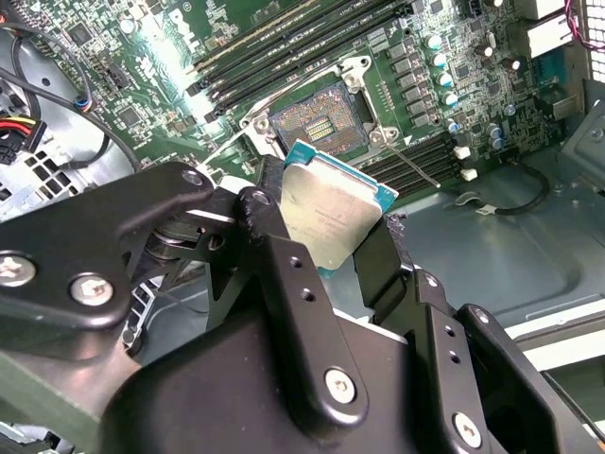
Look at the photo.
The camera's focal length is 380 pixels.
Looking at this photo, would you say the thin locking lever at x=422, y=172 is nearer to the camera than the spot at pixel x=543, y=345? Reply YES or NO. NO
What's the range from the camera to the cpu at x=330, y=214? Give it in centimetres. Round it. 15 cm from the camera.
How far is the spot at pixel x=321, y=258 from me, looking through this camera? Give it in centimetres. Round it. Estimated at 16 cm.
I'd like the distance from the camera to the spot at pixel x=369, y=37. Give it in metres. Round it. It's roughly 0.24 m from the lens.
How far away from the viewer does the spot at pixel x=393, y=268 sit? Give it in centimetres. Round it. The depth is 13 cm.
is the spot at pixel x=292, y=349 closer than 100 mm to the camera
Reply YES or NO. YES
